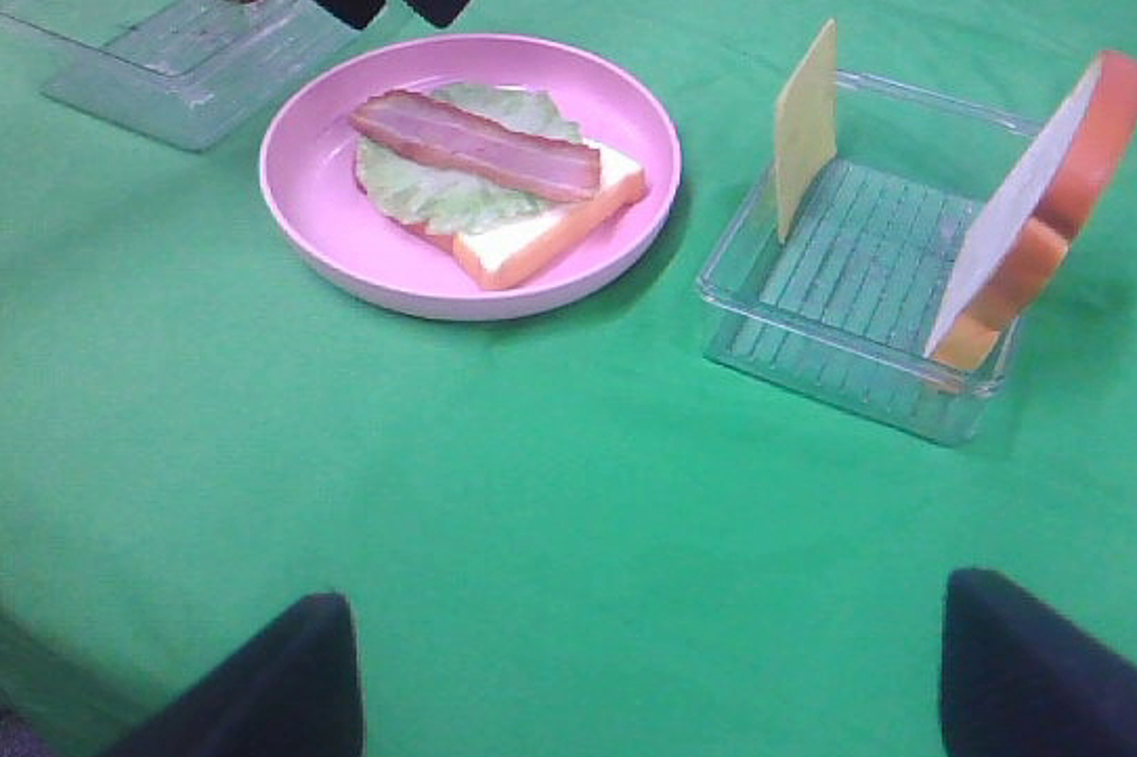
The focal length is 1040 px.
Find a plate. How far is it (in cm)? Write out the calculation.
Pixel: (380, 263)
Edge pixels: (261, 177), (678, 177)
Size in pixels = 678 − 261 = 417 px
Physical size ≈ 20.0 cm
Distance from the camera = focal length × physical size / size in pixels = 1040 × 20.0 / 417 = 49.9 cm
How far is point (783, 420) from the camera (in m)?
0.456
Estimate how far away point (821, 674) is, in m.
0.380
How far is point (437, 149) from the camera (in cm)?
51.3
